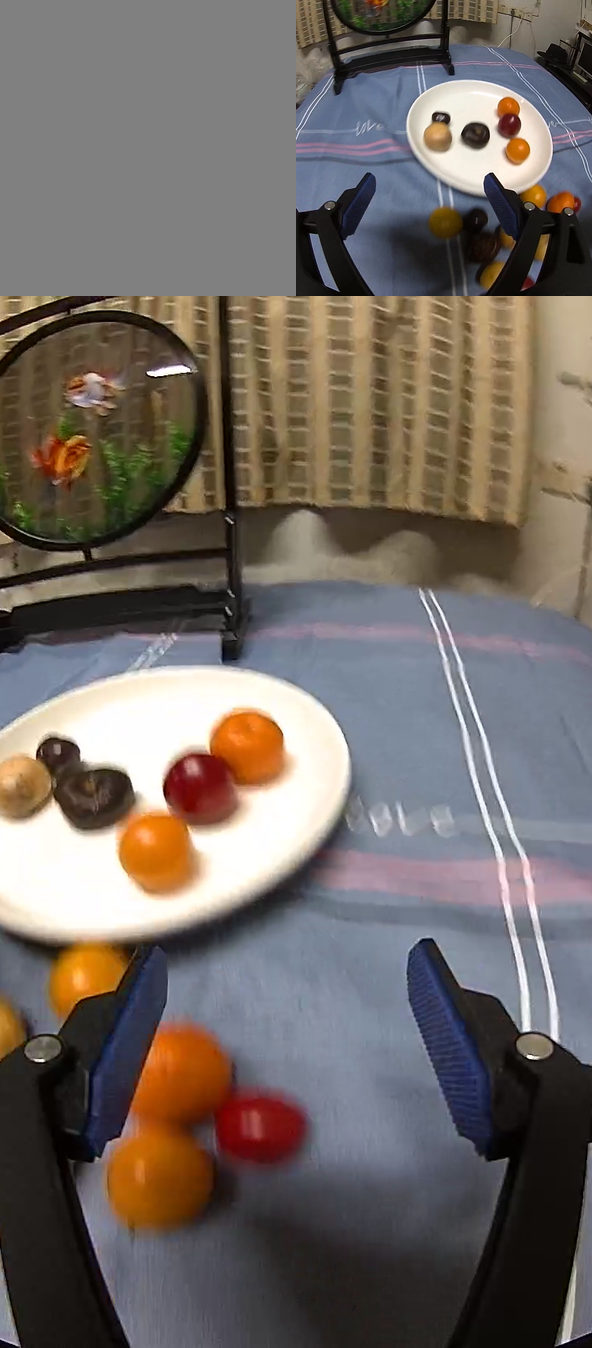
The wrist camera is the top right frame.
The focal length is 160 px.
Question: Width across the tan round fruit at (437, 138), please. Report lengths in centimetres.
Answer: 4.2 centimetres.

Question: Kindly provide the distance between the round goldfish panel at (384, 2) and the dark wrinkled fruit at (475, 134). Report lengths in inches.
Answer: 16.1 inches.

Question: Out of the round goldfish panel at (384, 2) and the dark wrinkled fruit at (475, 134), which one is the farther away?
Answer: The round goldfish panel.

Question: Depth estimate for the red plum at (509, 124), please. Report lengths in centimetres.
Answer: 22.8 centimetres.

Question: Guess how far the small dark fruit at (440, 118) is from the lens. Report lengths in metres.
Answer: 0.252 metres.

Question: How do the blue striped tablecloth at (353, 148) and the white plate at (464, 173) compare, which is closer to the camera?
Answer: The white plate.

